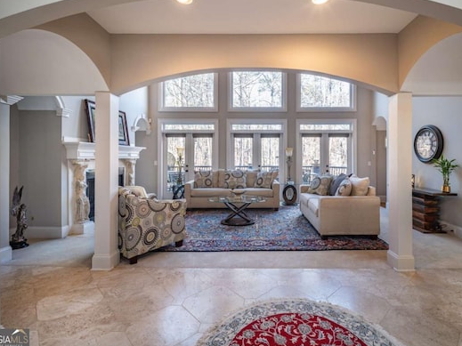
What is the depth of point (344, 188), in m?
3.963
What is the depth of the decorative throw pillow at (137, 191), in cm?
319.9
